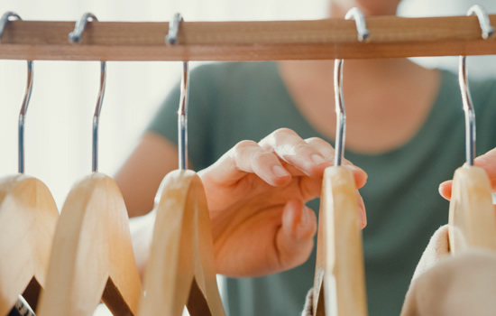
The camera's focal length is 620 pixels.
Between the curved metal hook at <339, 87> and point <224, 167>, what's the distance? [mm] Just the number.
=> 117
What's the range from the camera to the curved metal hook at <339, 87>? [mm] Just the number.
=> 412
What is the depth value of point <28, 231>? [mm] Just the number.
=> 403
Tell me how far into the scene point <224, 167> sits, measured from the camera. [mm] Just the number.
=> 479
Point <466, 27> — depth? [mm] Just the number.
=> 385
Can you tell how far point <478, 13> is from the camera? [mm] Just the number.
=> 386
